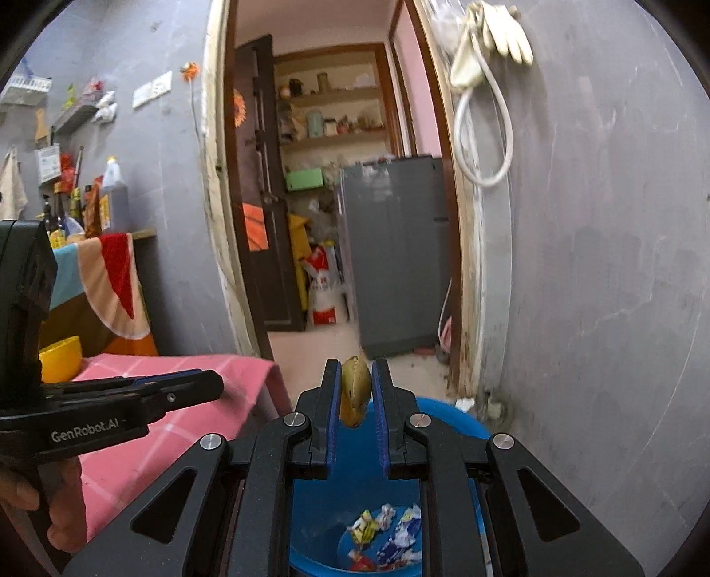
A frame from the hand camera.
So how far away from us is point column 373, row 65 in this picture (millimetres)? 1580
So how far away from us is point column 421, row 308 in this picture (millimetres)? 1164
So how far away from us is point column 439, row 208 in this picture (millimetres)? 1050
